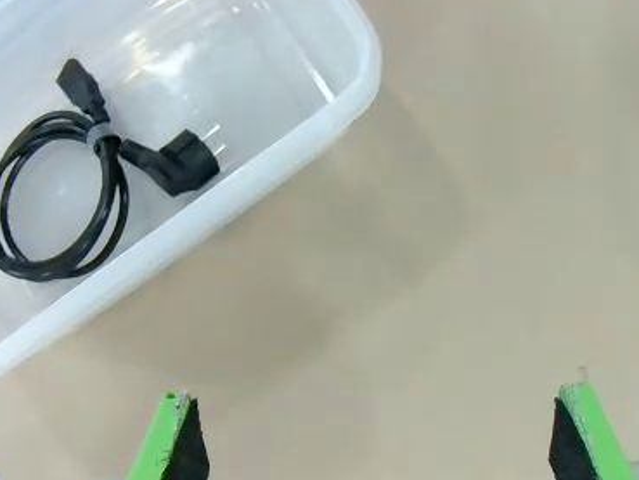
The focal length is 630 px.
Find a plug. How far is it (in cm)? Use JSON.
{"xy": [182, 165], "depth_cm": 37.9}
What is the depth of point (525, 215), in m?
0.427
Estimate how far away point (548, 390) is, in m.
0.412
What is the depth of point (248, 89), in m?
0.430
